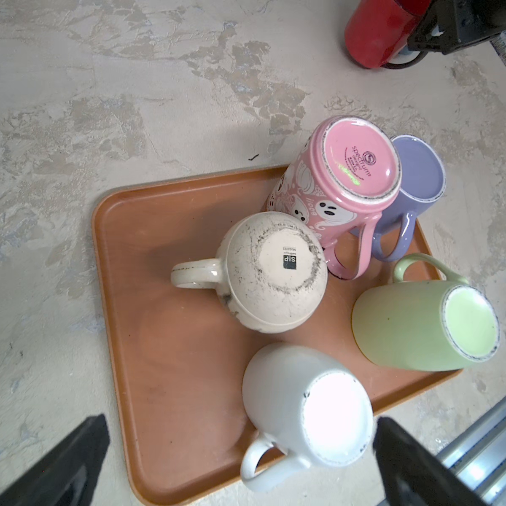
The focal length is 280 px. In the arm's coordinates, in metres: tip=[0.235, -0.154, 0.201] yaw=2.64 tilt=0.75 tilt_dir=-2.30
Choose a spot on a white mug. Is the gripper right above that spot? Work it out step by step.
White mug: pixel (266, 275)
Where the gripper would land: (197, 353)
Error right in the picture ≈ 0.044 m
Error up in the picture ≈ 0.059 m
Picture right, in the arm's axes = (cos(yaw), sin(yaw)) = (cos(2.64), sin(2.64)) = (-0.877, 0.481)
Picture up, in the arm's axes = (-sin(yaw), cos(yaw)) = (-0.481, -0.877)
Move = error right × picture right + error up × picture up = 0.044 × (-0.877, 0.481) + 0.059 × (-0.481, -0.877) = (-0.067, -0.031) m
New position = tip + move = (0.235, -0.154) + (-0.067, -0.031) = (0.168, -0.185) m
Length of the move = √((-0.067)² + (-0.031)²) = 0.074 m
Lined up (within 0.02 m)? 0.074 ≥ 0.02, so no
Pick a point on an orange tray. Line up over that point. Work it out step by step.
Orange tray: pixel (182, 348)
Where the gripper would land: (197, 353)
Error right in the picture ≈ -0.014 m
Error up in the picture ≈ 0.005 m
Picture right, in the arm's axes = (cos(yaw), sin(yaw)) = (cos(2.64), sin(2.64)) = (-0.877, 0.481)
Picture up, in the arm's axes = (-sin(yaw), cos(yaw)) = (-0.481, -0.877)
Move = error right × picture right + error up × picture up = -0.014 × (-0.877, 0.481) + 0.005 × (-0.481, -0.877) = (0.010, -0.011) m
New position = tip + move = (0.235, -0.154) + (0.010, -0.011) = (0.245, -0.165) m
Length of the move = √(0.010² + (-0.011)²) = 0.015 m
Lined up before the move (within 0.02 m)? 0.015 < 0.02, so yes
